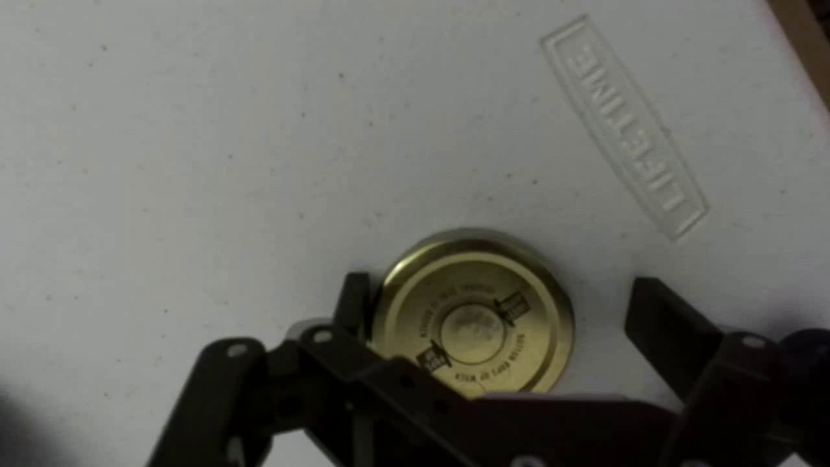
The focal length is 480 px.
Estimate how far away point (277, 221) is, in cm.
15.2
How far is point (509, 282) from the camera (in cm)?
15.4
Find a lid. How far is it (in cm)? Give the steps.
Pixel: (473, 333)
Edges: (383, 292), (573, 343)
Size in pixels = √((573 − 383)² + (343 − 292)²) = 197 px
True size ≈ 6.6 cm
Distance from the camera = focal length × true size ÷ size in pixels = 480 × 6.6 ÷ 197 = 16.1 cm
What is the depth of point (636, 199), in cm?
15.1
